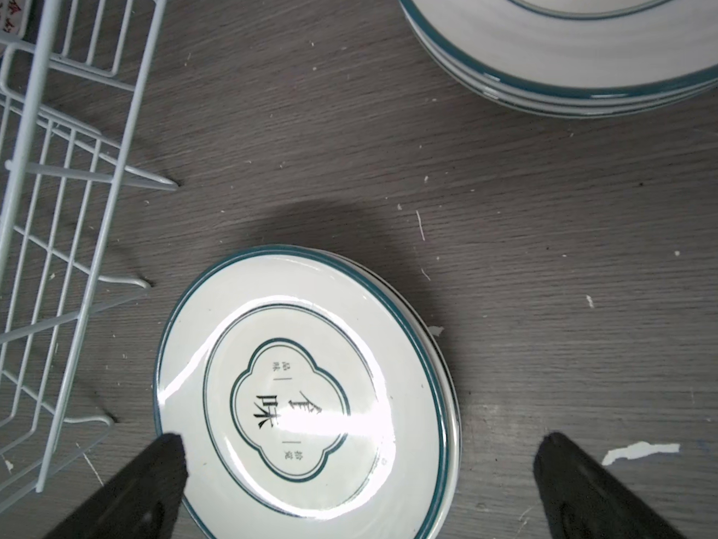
**Question:** Is the white plate at x=305, y=395 within a radius of 90 millimeters around the gripper fingertips? Answer yes or no.
**Answer:** No

